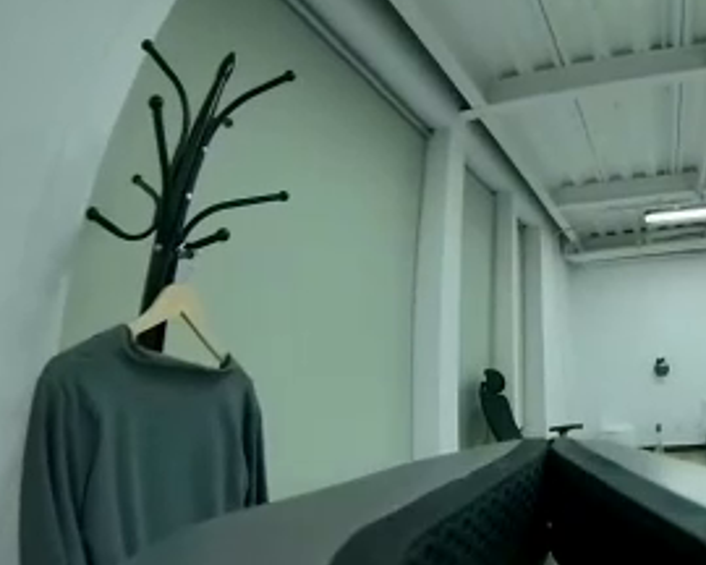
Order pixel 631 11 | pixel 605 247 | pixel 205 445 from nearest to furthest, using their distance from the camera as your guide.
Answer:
pixel 205 445 < pixel 631 11 < pixel 605 247

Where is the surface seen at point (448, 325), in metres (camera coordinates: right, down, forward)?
(0.496, 0.238, 2.110)

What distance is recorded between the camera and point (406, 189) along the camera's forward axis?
2.205 m

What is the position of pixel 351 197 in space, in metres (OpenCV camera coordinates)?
(-0.016, -0.383, 1.850)

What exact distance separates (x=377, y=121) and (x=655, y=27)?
1.604 metres

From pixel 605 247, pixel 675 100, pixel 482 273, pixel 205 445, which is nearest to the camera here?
pixel 205 445

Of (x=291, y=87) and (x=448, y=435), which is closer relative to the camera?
(x=291, y=87)

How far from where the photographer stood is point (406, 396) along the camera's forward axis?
2.054 meters

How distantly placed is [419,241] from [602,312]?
3305 mm

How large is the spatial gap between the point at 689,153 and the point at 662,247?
65.48 inches

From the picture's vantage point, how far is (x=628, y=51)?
5.315 ft

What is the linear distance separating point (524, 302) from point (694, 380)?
2420mm

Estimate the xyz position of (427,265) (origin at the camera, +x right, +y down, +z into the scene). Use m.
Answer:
(0.400, -0.092, 2.188)

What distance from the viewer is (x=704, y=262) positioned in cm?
338.5

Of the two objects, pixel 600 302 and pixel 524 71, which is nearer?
pixel 524 71

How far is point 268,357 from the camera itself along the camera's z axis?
1.473m

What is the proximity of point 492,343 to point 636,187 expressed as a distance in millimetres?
2063

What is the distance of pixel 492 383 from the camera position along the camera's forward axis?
98.41 inches

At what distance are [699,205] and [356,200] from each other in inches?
132.46

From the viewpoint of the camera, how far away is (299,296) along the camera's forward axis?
5.260ft

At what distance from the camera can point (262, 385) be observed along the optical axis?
143.9 centimetres

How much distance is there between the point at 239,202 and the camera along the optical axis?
2.700ft

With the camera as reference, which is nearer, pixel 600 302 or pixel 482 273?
pixel 482 273
